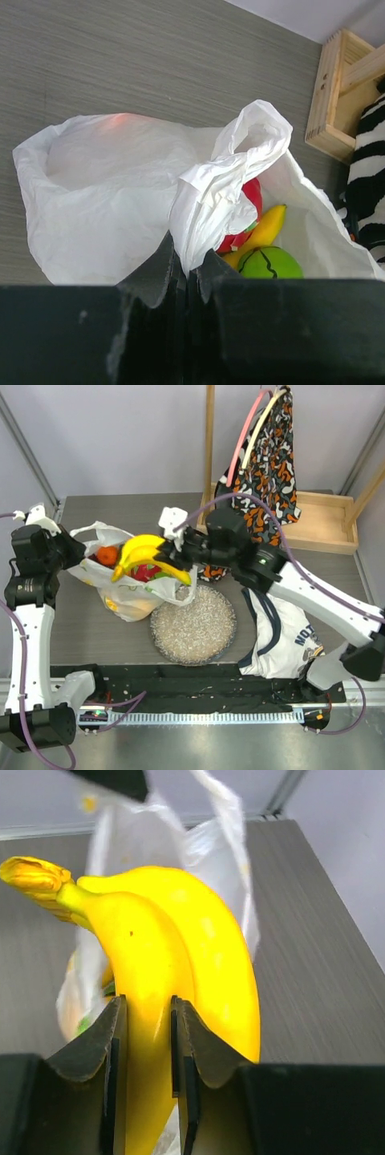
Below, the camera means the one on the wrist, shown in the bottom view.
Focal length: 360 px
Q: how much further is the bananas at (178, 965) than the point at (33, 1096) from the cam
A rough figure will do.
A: 129 mm.
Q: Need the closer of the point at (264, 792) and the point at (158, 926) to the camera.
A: The point at (158, 926).
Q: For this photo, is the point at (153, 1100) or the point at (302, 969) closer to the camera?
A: The point at (153, 1100).
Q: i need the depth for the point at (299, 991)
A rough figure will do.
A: 599 mm.
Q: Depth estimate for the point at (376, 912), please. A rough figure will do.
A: 666 mm.
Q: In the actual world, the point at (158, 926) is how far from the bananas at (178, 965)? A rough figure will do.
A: 21 mm.
